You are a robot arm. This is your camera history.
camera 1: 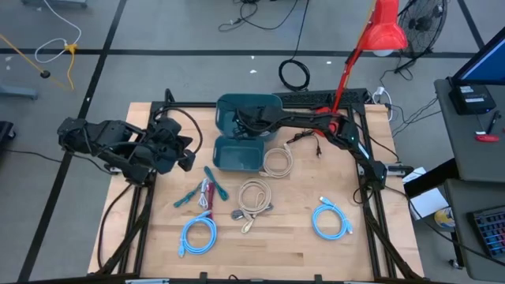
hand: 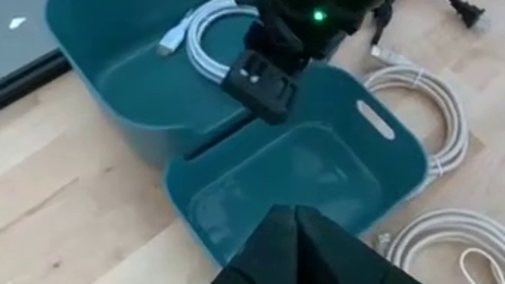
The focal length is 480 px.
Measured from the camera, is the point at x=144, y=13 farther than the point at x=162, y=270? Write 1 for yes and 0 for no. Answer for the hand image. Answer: 1
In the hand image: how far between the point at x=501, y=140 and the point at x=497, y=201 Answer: 0.075 metres
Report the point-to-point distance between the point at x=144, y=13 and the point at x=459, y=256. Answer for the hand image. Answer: 0.406 metres
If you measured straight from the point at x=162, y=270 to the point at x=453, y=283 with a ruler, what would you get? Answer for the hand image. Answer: 0.266 metres
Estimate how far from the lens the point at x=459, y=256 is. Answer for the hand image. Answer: 0.454 metres
